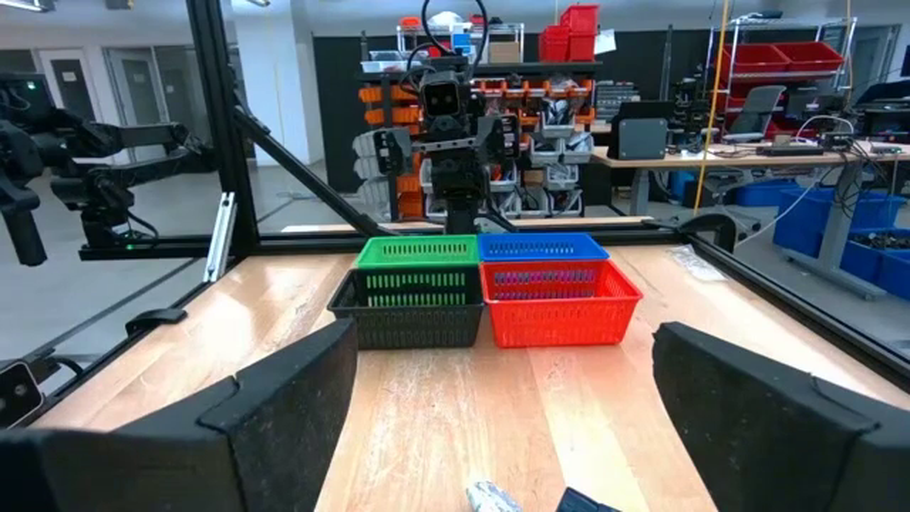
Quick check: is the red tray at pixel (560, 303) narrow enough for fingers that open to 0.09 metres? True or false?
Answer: False
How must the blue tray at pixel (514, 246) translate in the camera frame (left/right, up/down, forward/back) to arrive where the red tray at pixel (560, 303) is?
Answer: Right: 0.023 metres, down: 0.058 metres, back: 0.176 metres
